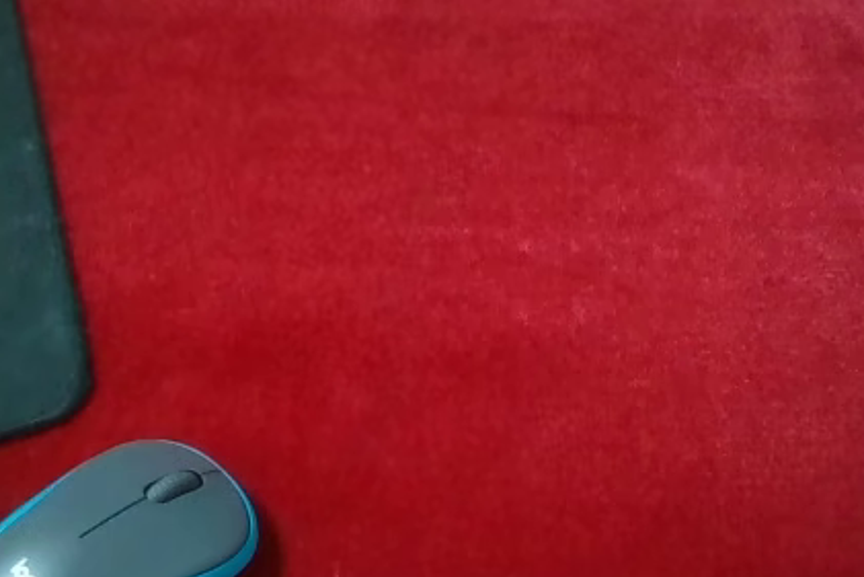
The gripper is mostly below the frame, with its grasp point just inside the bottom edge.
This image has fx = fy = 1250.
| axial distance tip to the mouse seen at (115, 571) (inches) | 7.4 |
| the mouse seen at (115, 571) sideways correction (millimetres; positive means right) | -77 |
